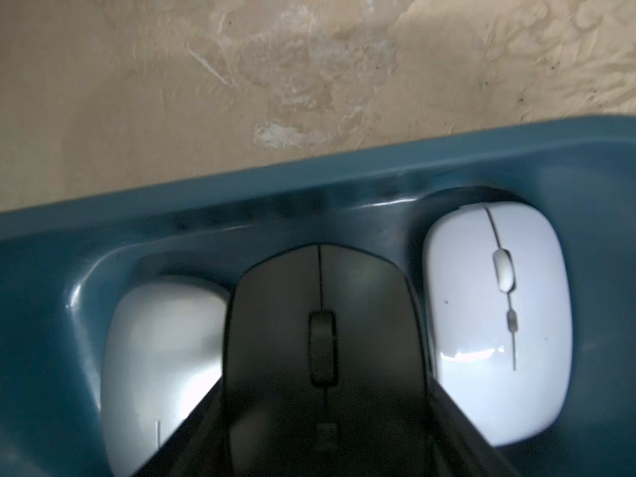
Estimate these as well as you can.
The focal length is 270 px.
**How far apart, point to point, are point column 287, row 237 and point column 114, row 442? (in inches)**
4.4 in.

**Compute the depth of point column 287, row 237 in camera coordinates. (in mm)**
117 mm.

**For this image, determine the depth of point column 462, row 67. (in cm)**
10.2 cm.

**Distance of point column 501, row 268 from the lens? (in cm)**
10.0 cm.

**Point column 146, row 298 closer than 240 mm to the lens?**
Yes.

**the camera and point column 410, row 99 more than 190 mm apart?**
No.

